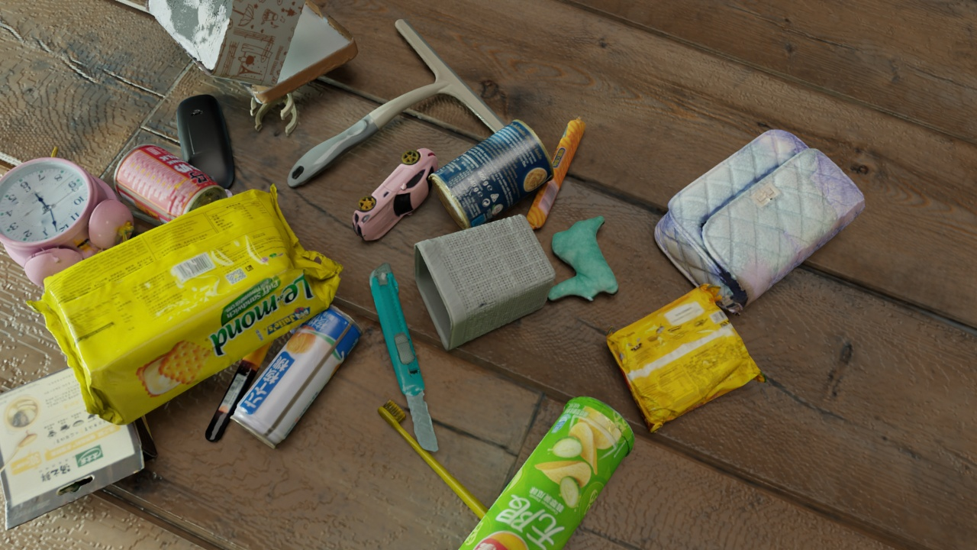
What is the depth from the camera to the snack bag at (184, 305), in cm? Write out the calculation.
Opposite edges: (85, 407), (342, 267)
True size parallel to the image plane ≈ 26.7 cm
Size in pixels = √((342 - 85)² + (407 - 267)²) = 293 px
Focal length ≈ 700 px
Depth = focal length × true size / size in pixels = 700 × 26.7 / 293 = 63.8 cm
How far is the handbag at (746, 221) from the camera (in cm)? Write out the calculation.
Opposite edges: (682, 274), (828, 158)
True size parallel to the image plane ≈ 19.7 cm
Size in pixels = √((828 - 682)² + (274 - 158)²) = 186 px
Depth = focal length × true size / size in pixels = 700 × 19.7 / 186 = 74.1 cm
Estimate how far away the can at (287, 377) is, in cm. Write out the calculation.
Opposite edges: (343, 312), (252, 434)
True size parallel to the image plane ≈ 14.3 cm
Size in pixels = √((343 - 252)² + (434 - 312)²) = 152 px
Depth = focal length × true size / size in pixels = 700 × 14.3 / 152 = 65.9 cm
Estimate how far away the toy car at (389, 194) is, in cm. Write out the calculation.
Opposite edges: (434, 153), (357, 235)
True size parallel to the image plane ≈ 11.9 cm
Size in pixels = √((434 - 357)² + (235 - 153)²) = 112 px
Depth = focal length × true size / size in pixels = 700 × 11.9 / 112 = 74.4 cm
